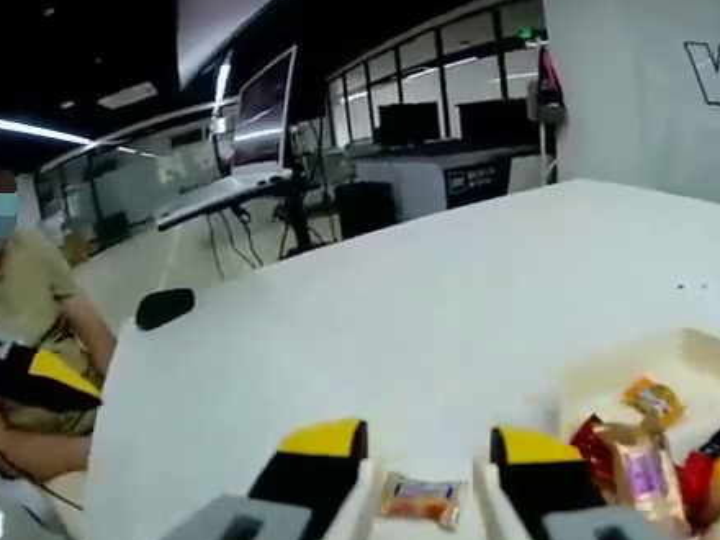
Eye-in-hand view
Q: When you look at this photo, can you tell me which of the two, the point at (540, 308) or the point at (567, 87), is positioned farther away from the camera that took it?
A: the point at (567, 87)
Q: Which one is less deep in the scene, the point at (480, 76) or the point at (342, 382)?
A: the point at (342, 382)
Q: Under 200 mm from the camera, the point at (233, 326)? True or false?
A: false
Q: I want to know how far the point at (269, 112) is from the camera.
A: about 631 mm
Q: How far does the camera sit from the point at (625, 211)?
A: about 523 mm
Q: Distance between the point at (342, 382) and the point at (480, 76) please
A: about 3925 mm
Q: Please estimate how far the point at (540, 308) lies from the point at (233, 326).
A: about 333 mm
